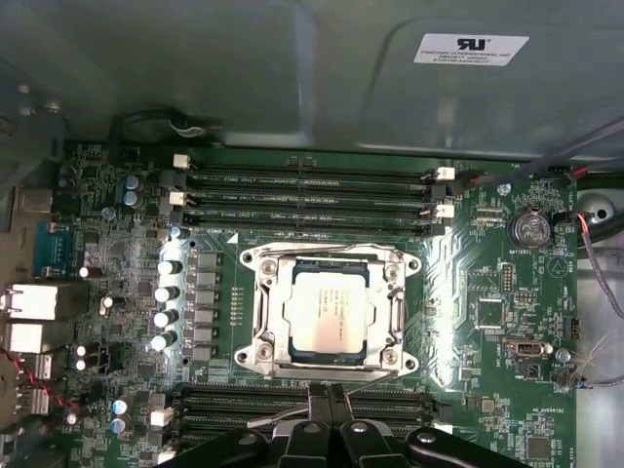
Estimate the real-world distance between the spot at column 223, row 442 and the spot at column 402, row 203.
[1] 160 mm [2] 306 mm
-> 1
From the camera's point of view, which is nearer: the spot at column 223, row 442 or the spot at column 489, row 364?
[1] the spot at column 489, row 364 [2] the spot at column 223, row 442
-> 2
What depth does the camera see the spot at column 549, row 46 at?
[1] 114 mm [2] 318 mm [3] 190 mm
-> 1
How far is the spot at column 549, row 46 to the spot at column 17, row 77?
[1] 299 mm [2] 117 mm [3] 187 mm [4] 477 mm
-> 3
